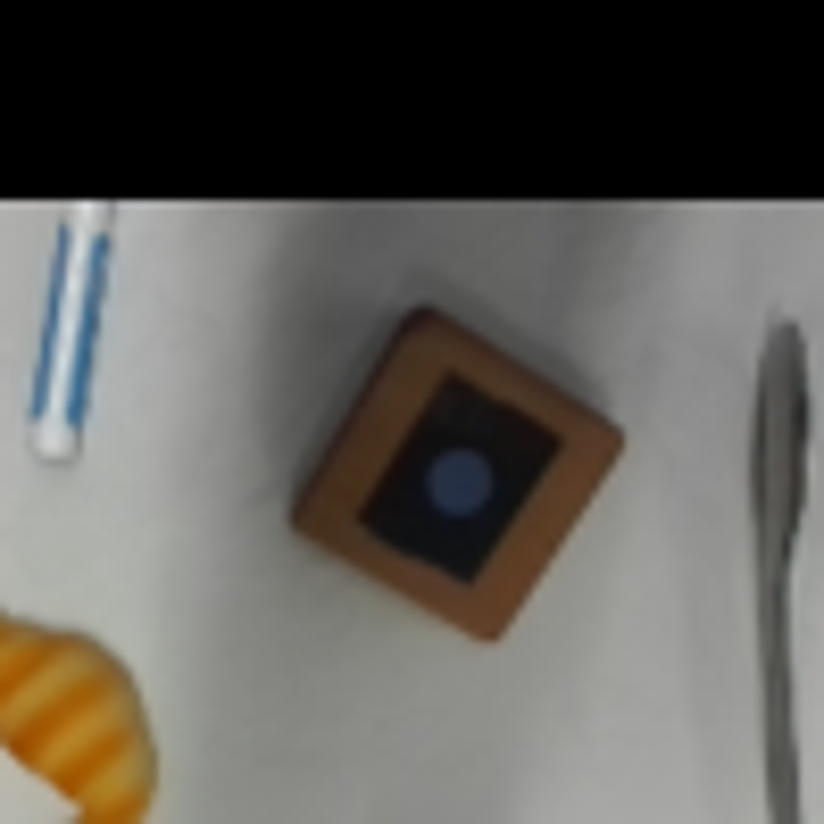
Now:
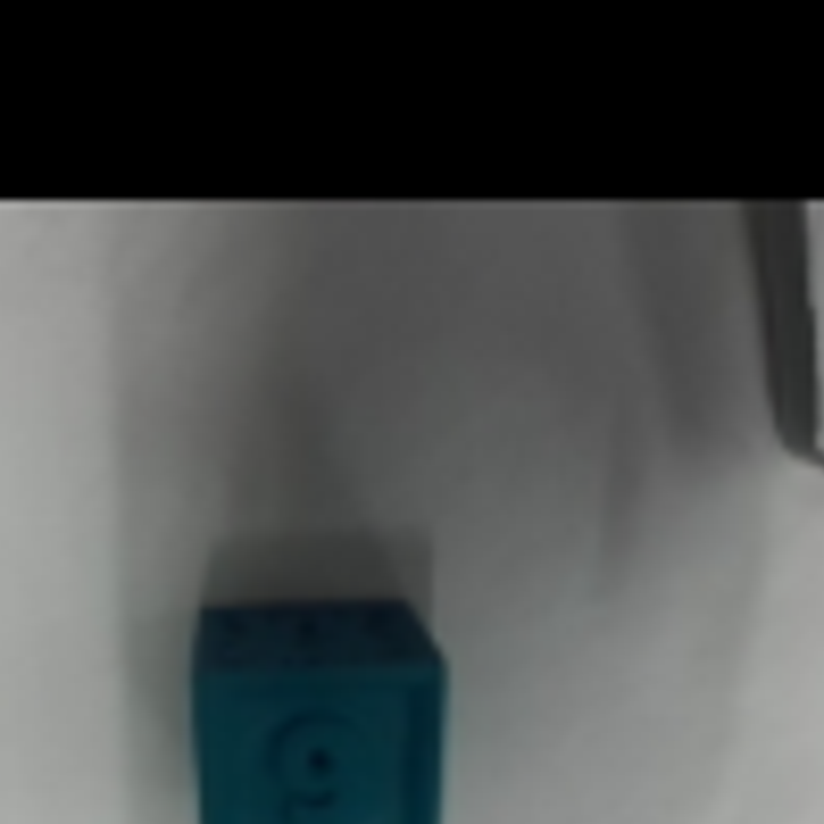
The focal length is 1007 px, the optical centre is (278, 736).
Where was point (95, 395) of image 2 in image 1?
[391, 819]
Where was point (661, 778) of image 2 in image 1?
out of view
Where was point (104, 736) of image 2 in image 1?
out of view
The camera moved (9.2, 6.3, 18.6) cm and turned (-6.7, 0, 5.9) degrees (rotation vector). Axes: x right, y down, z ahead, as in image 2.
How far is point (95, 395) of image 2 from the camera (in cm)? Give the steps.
In image 1: (391, 819)
Lens distortion: small
Corrected for the turn = (391, 819) rotated by (6.7, 0, -5.9) degrees = (393, 689)
Shift in x = 393 − 95 = 298 px
Pixels from centre = 393 − 278 = 115 px
Depth = (focal length × move right − pixels from centre × move ahead) / shift = (1007 × 9.2 − 115 × 18.6) / 298 = (9264.4 − 2139) / 298 = 7125.4 / 298 = 23.9 cm
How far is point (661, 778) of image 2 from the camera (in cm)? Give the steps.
In image 1: out of view, so can't triangulate
Depth ≈ 28.6 cm
